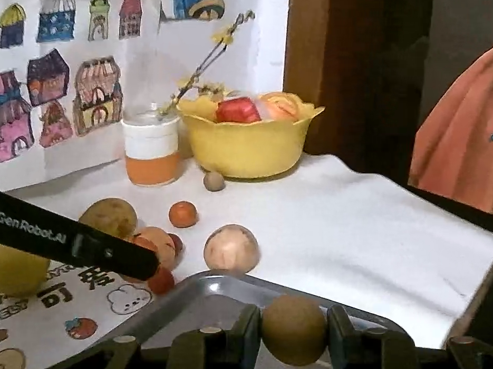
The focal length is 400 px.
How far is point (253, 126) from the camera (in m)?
0.493
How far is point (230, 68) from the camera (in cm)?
65.3
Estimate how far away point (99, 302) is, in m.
0.315
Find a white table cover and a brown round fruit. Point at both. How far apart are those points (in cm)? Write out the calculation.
White table cover: at (342, 226), depth ≈ 47.2 cm
Brown round fruit: at (295, 330), depth ≈ 12.8 cm
Gap in the image plane ≈ 6.6 cm
Depth gap = 47.2 − 12.8 = 34.4 cm
Distance = √(gap in the image plane² + depth gap²) = √(6.6² + 34.4²) = 35.0 cm
